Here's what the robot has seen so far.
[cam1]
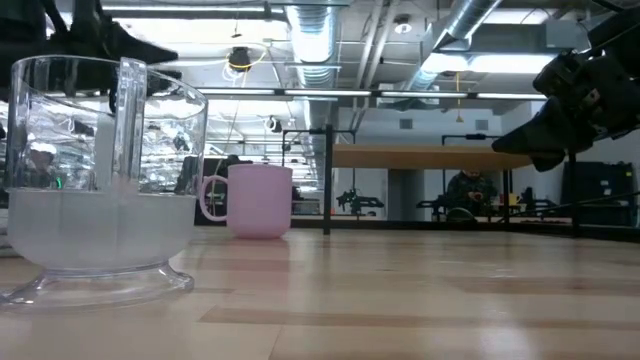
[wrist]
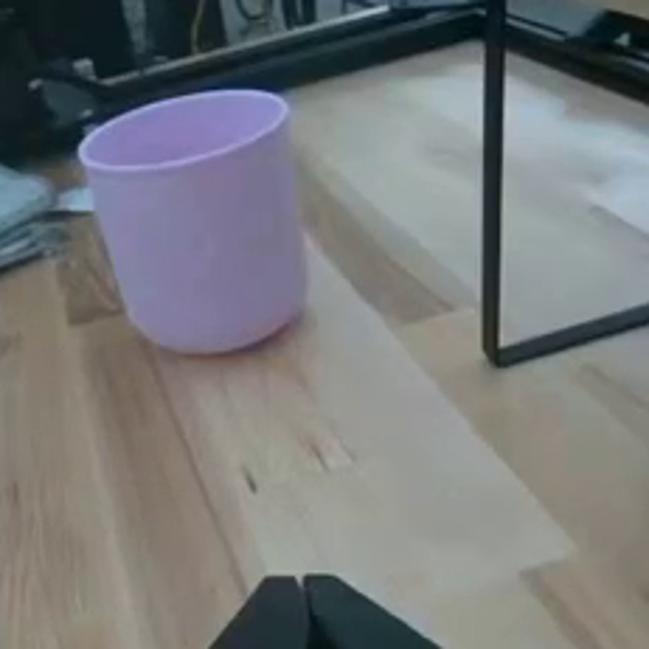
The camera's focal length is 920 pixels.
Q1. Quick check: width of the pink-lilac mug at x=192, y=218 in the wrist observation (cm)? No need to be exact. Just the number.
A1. 8

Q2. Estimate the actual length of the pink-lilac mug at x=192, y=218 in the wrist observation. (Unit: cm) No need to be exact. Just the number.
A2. 12

